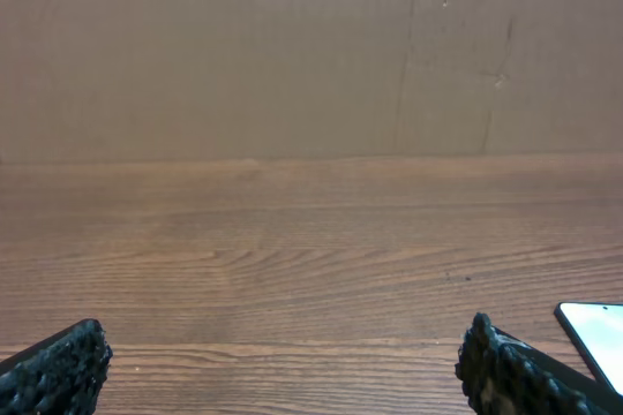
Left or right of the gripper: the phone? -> Right
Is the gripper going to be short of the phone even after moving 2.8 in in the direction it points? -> Yes
